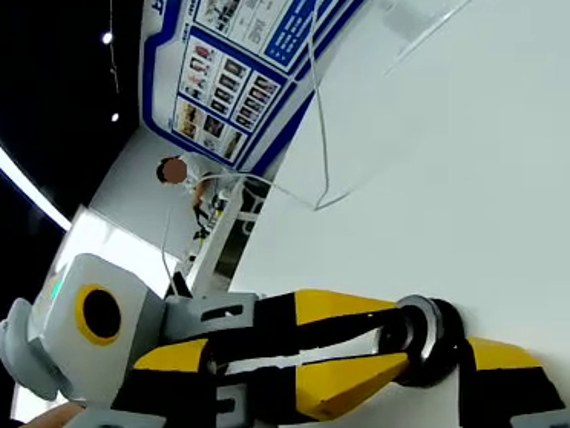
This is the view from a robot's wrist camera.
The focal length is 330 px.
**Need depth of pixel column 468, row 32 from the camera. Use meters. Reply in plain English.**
Maybe 0.230 m.

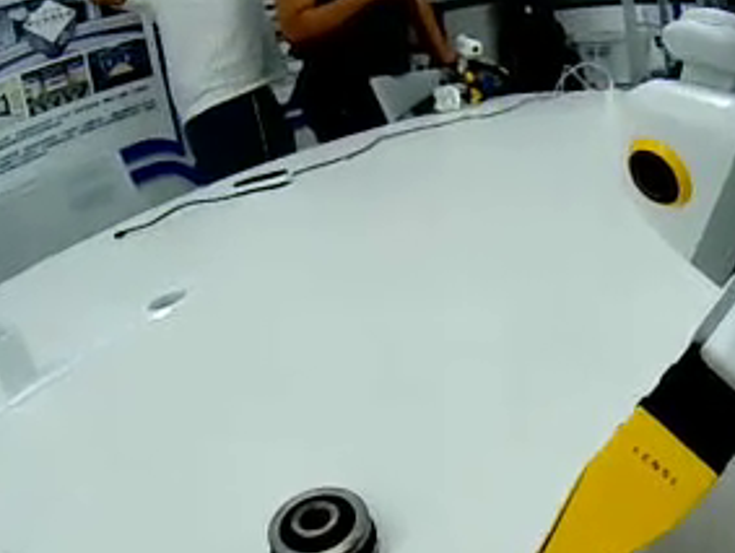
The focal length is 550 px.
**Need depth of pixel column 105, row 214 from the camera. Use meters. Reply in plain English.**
Maybe 1.030 m.

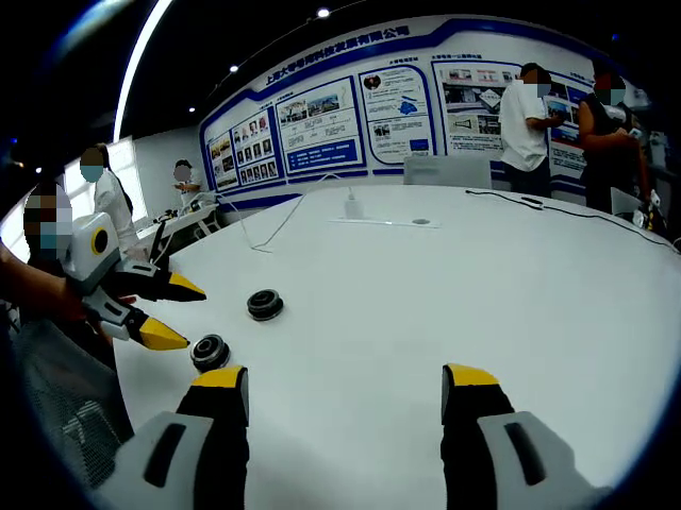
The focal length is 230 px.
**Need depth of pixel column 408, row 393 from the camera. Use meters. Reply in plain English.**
Maybe 0.141 m.

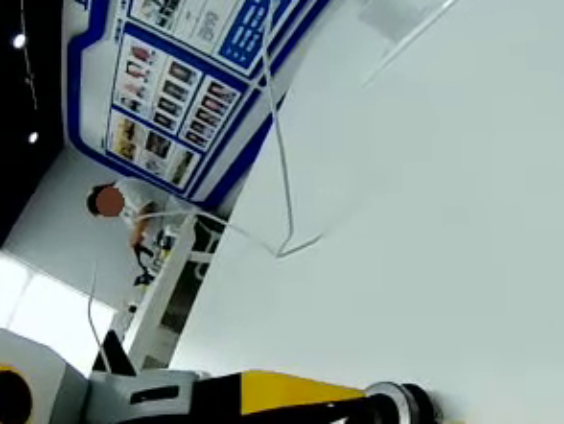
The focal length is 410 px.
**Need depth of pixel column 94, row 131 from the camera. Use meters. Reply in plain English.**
Maybe 3.740 m.

